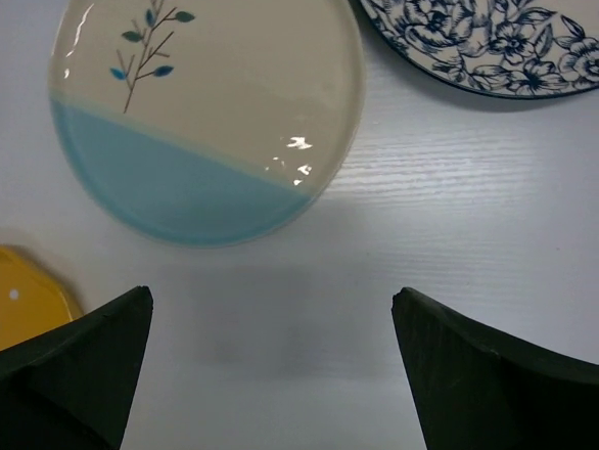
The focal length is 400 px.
Q: right or left: where does the yellow dotted plate @ (x=2, y=303) have to go to get to the cream plate @ (x=206, y=104)?
A: right
Q: Judging by the image, which way, down or up, should the cream plate @ (x=206, y=104) go to reach the yellow dotted plate @ (x=2, y=303)?
A: down
